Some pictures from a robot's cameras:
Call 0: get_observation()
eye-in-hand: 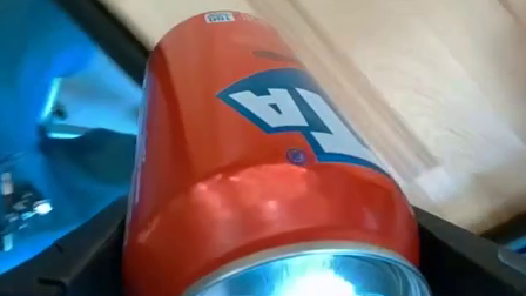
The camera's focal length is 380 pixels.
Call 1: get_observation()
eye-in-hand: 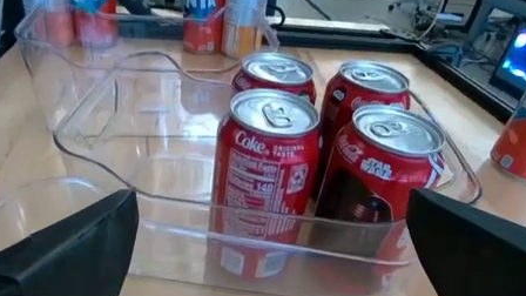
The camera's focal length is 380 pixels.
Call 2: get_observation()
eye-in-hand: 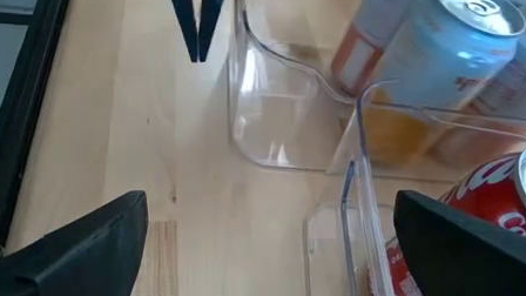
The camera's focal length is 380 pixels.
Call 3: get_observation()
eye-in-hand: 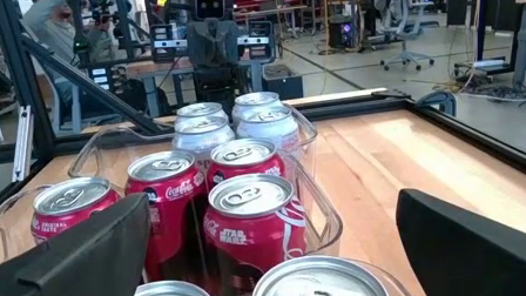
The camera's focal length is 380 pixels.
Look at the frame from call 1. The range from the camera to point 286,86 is 279 millimeters.
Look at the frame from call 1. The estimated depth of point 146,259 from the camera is 279 millimeters.
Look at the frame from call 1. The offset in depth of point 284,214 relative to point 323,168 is -66 millimeters.
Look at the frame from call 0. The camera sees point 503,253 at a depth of 73 millimeters.
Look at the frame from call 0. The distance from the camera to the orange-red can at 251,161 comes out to 71 millimeters.
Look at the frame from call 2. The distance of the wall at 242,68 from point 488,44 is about 192 millimeters.
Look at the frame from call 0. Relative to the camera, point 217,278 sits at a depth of 63 millimeters.
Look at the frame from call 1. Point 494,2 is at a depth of 3695 millimeters.
